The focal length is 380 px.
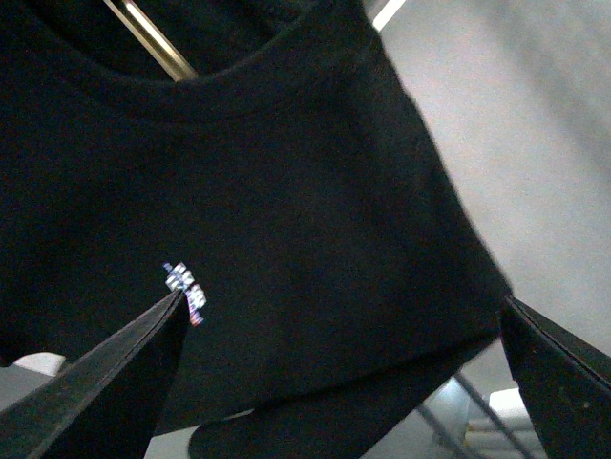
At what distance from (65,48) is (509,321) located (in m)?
0.172

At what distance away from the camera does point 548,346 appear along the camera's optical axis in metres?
0.081

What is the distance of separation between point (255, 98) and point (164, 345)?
83 millimetres

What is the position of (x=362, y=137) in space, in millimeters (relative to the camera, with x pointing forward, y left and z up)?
(131, -20, 34)

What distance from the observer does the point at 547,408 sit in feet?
0.270

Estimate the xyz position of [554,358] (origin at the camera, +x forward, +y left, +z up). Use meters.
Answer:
(0.080, -0.053, -0.026)

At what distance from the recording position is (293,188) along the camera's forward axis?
0.153 m

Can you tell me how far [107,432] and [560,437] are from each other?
90mm

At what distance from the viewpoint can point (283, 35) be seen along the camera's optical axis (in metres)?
0.114

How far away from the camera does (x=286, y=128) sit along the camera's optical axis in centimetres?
13.6

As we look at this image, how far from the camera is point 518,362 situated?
0.092 meters

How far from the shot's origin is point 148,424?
8.1 centimetres

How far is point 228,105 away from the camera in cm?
13.0
